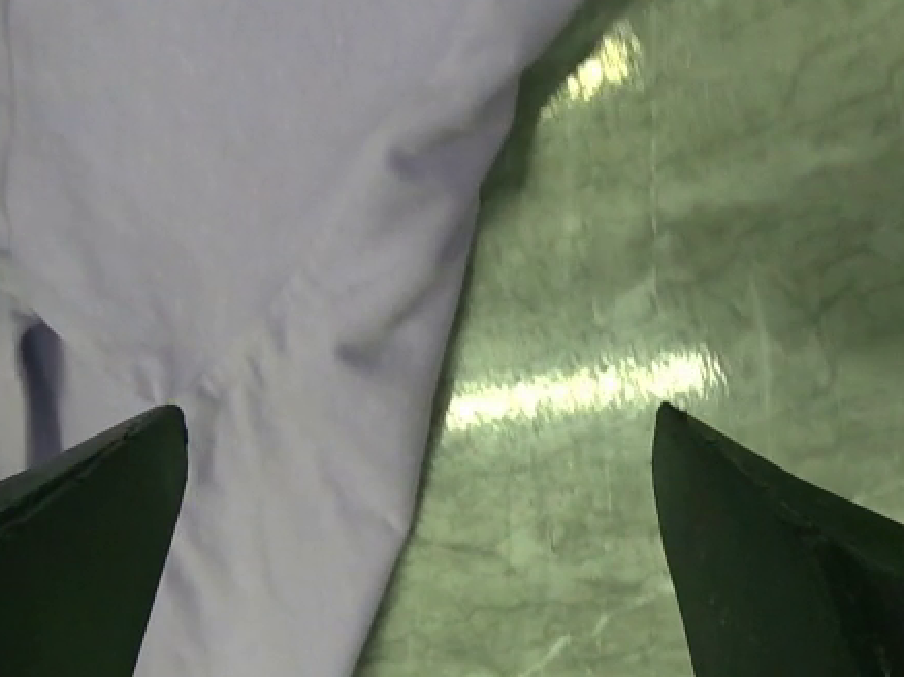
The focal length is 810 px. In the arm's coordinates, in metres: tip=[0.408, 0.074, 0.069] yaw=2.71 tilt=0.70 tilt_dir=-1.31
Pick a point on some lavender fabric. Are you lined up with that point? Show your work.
Lavender fabric: pixel (172, 93)
Going straight down, the gripper lands at: (533, 334)
Gap right in the image ≈ -0.107 m
Gap up in the image ≈ 0.053 m
Image right, in the arm's axes = (cos(yaw), sin(yaw)) = (cos(2.71), sin(2.71)) = (-0.908, 0.418)
Image up, in the arm's axes = (-sin(yaw), cos(yaw)) = (-0.418, -0.908)
Move = gap right · image right + gap up · image up = -0.107 · (-0.908, 0.418) + 0.053 · (-0.418, -0.908) = (0.075, -0.093) m
New position = tip + move = (0.408, 0.074) + (0.075, -0.093) = (0.483, -0.019) m
Length of the move = √(0.075² + (-0.093)²) = 0.119 m
Lined up (within 0.02 m)? 0.119 ≥ 0.02, so no
